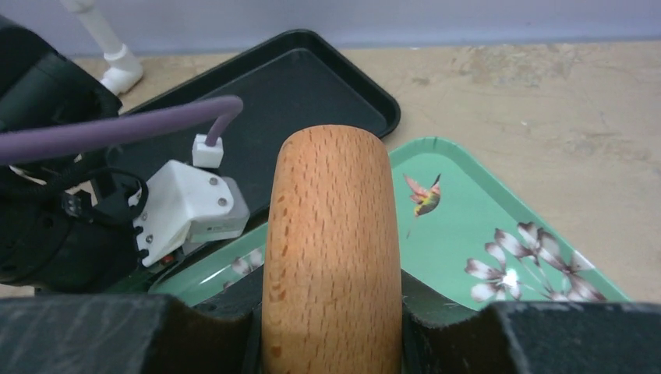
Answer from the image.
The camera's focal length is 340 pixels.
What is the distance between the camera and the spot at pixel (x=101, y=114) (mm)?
184mm.

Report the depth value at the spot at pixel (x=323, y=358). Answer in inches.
3in.

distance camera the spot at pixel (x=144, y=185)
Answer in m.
0.24m.

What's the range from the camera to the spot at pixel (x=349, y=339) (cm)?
7cm.

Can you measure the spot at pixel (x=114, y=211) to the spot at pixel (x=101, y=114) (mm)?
86mm.

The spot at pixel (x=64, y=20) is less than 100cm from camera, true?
Yes.

